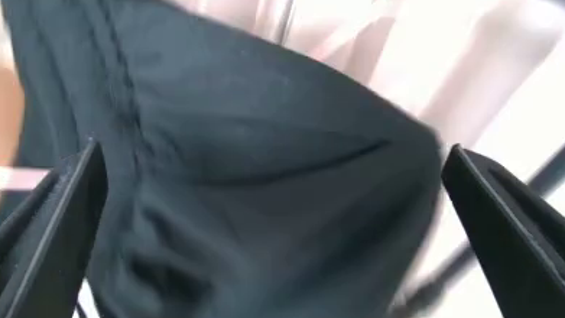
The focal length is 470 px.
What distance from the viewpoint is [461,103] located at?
0.912m

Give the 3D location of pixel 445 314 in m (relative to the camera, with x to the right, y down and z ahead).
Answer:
(0.427, 0.410, 1.242)

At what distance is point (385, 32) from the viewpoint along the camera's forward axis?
880 mm

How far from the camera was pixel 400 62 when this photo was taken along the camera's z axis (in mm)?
897

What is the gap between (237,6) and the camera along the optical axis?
1.032 metres

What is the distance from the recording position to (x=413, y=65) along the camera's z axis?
904mm

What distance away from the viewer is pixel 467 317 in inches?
47.88

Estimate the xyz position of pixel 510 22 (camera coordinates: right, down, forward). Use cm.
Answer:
(36.5, -21.9, 79.3)

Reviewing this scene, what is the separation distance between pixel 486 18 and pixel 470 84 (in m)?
0.122

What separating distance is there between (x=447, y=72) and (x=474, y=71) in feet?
0.174

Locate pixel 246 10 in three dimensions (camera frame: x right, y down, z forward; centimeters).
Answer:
(-8.1, -32.2, 103.0)

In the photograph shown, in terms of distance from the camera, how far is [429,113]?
96.8 cm

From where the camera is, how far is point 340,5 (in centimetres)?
90.8

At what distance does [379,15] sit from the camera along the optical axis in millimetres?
888
